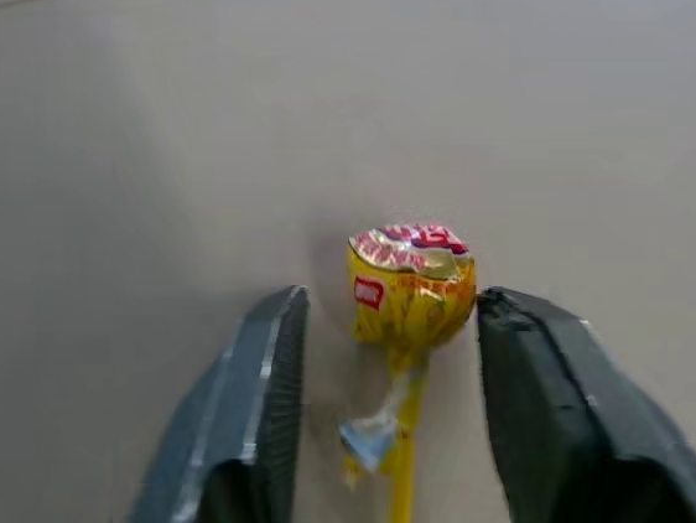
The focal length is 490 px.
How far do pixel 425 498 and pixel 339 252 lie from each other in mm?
56

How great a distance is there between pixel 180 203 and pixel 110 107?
0.032 m

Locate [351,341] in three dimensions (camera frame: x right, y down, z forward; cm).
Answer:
(0.1, 1.8, 11.0)

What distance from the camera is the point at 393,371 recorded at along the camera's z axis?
0.323 ft

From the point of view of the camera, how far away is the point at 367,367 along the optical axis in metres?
0.107

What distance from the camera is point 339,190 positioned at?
0.122 metres

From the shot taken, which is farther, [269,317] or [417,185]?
[417,185]

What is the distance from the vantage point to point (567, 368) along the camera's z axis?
0.065 meters

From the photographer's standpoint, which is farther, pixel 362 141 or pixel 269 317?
pixel 362 141

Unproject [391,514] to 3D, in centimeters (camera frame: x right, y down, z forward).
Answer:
(0.8, 4.6, 8.9)

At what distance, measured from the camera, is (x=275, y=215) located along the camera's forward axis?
0.118 metres

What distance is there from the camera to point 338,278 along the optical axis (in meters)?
0.115

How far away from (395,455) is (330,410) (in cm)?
1.8

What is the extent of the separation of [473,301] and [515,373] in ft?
0.084

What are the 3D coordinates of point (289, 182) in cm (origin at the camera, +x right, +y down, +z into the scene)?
(-1.4, -1.9, 12.1)

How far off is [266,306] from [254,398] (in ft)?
0.106

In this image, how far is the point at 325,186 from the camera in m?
0.121

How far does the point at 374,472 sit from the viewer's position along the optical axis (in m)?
0.094

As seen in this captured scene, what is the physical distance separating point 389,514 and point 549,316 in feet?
0.160

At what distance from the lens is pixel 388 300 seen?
0.097 meters
